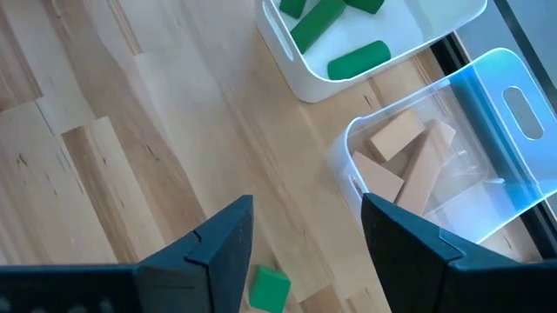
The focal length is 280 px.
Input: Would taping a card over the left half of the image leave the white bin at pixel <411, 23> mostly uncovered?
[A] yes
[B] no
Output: A
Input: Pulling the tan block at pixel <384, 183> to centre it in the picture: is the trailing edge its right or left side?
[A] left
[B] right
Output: B
